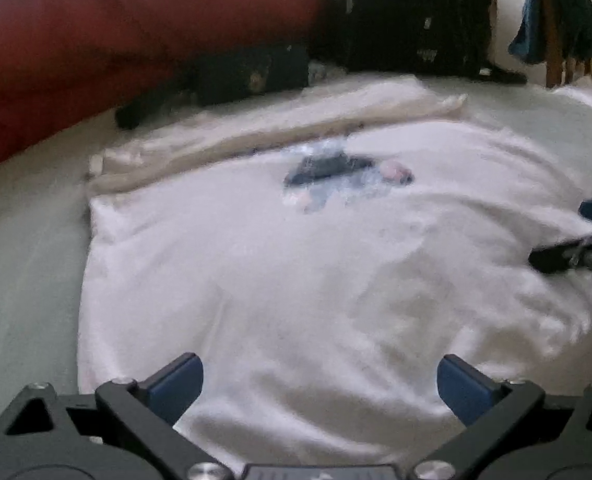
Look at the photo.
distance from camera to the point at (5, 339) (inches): 8
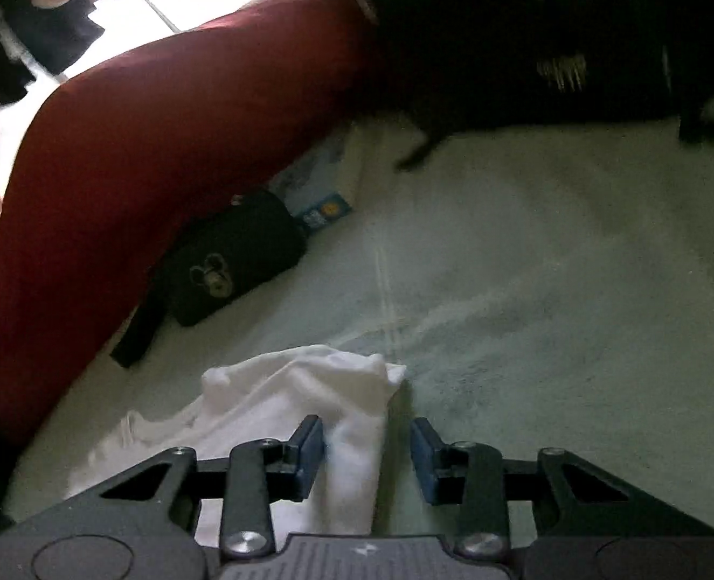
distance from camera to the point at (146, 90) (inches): 19
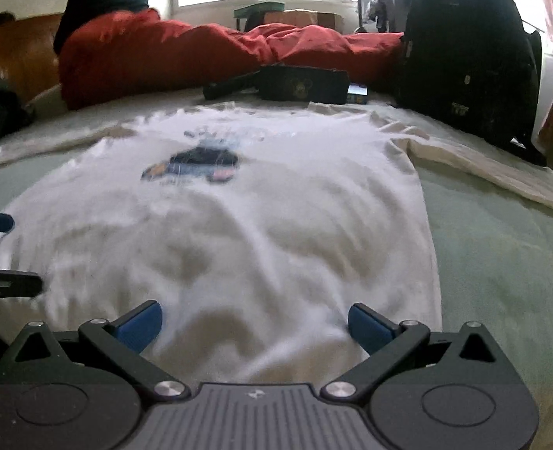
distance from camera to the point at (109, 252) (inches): 7
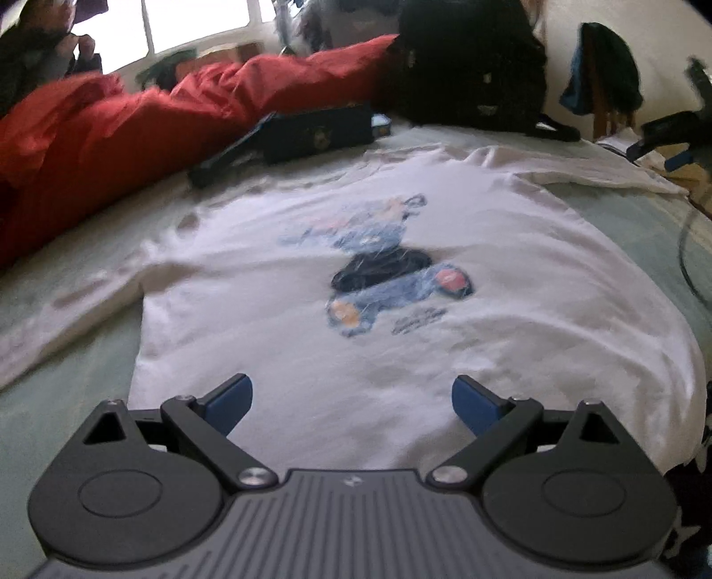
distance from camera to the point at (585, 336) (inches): 7
